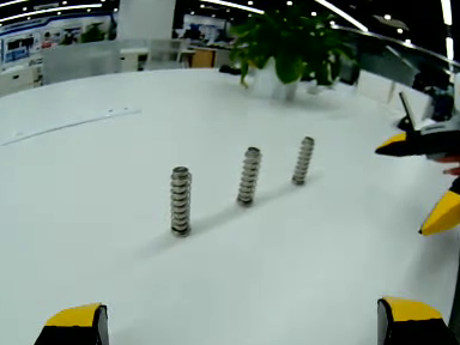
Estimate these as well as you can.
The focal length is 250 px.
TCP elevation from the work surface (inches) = 1.5
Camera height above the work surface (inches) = 5.9
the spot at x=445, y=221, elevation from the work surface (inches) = 2.5
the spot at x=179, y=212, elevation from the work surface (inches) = 1.0
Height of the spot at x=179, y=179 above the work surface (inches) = 2.1
